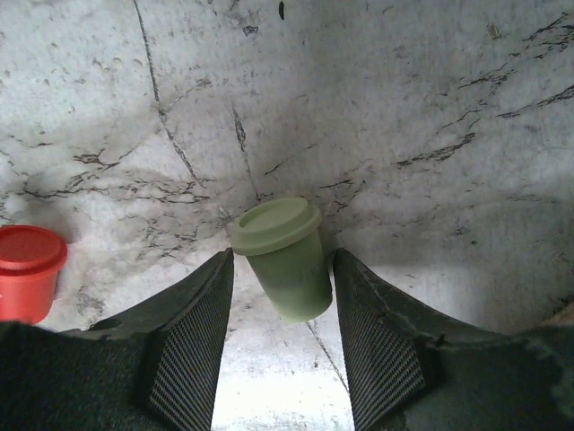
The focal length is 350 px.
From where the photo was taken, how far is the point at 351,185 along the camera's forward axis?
0.147 meters

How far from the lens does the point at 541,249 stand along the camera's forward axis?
0.137 metres

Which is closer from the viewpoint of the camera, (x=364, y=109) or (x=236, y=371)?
(x=364, y=109)

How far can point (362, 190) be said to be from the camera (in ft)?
0.481

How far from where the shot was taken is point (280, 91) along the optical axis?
0.477 ft

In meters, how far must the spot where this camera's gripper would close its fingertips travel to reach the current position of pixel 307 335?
0.042

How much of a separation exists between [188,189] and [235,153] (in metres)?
0.028

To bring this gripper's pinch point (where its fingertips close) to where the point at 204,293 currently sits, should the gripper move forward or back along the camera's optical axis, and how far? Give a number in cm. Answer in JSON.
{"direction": "back", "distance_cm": 4.8}

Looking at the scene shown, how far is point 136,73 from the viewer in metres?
0.156

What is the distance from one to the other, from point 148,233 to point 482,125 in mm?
152

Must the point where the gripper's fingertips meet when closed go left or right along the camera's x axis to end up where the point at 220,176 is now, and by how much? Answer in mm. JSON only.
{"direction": "left", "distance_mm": 25}

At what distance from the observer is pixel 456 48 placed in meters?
0.130

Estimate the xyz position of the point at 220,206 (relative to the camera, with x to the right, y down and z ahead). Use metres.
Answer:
(-0.031, -0.005, 0.160)

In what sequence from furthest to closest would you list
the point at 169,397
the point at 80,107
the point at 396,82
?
the point at 80,107, the point at 396,82, the point at 169,397

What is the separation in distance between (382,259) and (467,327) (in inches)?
3.12

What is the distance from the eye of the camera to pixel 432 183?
0.461 ft

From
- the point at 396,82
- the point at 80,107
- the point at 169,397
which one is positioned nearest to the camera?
the point at 169,397

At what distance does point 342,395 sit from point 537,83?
0.154 m

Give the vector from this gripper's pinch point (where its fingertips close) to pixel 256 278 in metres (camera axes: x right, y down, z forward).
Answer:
(-0.010, 0.010, 0.015)

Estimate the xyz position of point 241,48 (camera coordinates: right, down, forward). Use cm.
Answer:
(-2.0, -7.0, 14.5)

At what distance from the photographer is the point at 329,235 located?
153 mm

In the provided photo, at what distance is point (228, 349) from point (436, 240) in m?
0.110

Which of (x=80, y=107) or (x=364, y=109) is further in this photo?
(x=80, y=107)

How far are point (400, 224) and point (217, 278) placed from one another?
7.8 cm

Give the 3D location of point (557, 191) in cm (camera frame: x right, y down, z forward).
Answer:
(10.2, -1.0, 13.2)

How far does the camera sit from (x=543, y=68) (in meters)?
0.126
